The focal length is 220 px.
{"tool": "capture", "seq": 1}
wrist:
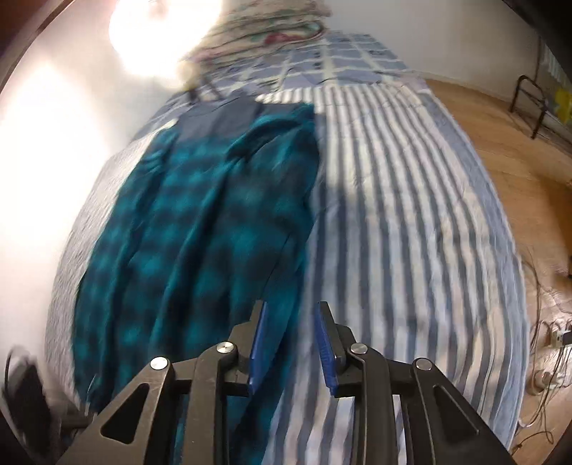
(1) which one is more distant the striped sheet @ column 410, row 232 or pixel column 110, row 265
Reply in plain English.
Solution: Pixel column 110, row 265 is further.
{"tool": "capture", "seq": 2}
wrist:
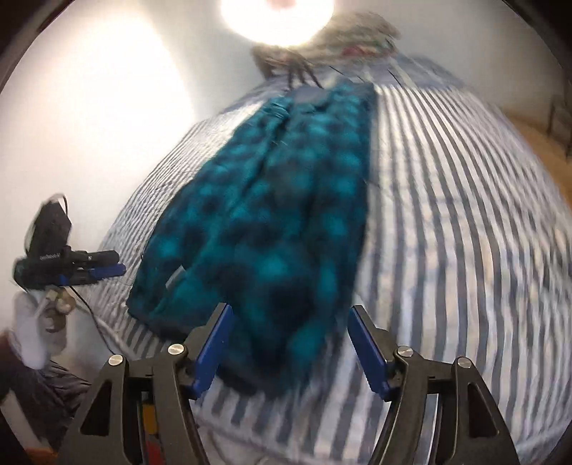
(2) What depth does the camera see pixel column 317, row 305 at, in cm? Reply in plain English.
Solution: 16.2 cm.
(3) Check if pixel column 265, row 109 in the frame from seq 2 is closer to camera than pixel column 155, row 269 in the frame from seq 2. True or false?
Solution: False.
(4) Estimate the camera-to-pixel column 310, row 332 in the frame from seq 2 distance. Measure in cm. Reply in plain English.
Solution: Approximately 15.3 cm.
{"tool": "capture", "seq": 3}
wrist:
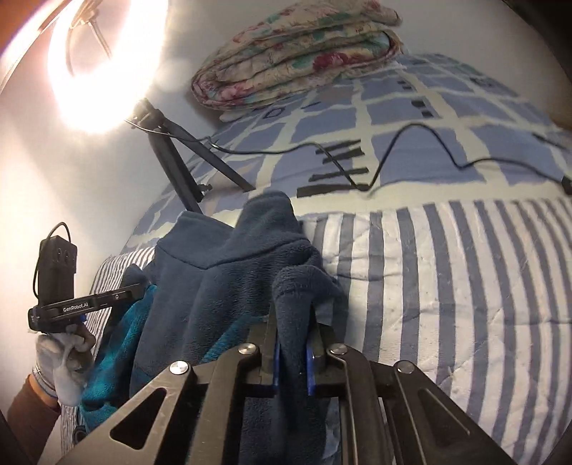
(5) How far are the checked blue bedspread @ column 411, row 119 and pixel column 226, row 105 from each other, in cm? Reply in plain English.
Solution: About 71.6 cm apart.
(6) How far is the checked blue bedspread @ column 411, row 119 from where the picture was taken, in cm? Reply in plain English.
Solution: It's roughly 25.0 cm from the lens.
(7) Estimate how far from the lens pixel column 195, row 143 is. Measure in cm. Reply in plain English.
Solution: Approximately 25.1 cm.
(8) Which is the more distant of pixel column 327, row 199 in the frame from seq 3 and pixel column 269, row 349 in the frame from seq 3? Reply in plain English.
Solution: Pixel column 327, row 199 in the frame from seq 3 sits farther back.
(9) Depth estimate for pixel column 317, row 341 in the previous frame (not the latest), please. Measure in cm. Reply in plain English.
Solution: Roughly 14.9 cm from the viewpoint.
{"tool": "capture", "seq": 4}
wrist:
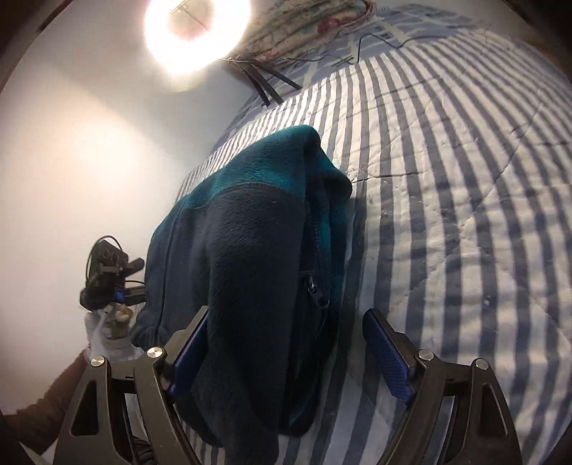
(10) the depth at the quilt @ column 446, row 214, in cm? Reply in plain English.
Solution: Depth: 10.5 cm.
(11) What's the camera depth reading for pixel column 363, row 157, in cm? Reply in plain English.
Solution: Roughly 17.3 cm.
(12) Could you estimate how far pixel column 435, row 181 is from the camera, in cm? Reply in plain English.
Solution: Somewhere near 11.9 cm.
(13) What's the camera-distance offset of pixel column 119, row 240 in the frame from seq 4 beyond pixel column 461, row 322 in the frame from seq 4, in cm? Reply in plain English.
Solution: 44.1 cm farther.
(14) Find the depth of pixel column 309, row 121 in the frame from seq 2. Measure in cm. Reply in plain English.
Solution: The camera is 32.5 cm from pixel column 309, row 121 in the frame from seq 2.
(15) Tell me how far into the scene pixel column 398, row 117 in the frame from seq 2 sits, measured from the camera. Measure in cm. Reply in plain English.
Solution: About 32.1 cm from the camera.
